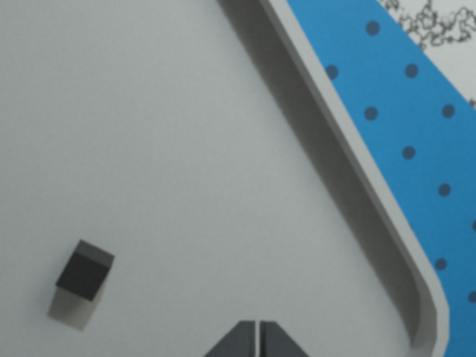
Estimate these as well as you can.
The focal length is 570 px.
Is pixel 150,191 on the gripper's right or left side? left
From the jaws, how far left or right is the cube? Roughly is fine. 80 millimeters to the left
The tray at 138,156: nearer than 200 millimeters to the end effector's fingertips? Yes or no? yes
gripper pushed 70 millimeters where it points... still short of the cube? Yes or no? yes
